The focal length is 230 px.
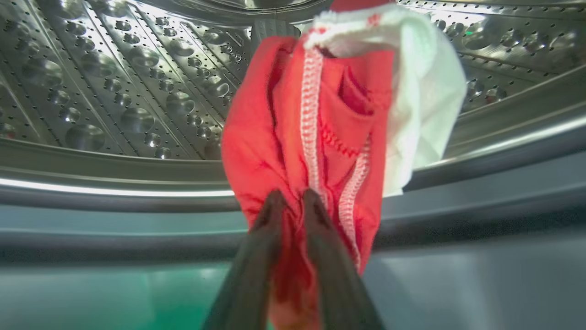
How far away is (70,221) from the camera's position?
0.346 feet

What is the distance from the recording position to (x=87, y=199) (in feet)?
0.363

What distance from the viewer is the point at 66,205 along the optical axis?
108 mm

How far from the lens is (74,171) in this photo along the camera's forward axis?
0.115 metres

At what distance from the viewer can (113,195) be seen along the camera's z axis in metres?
0.114

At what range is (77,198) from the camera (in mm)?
109
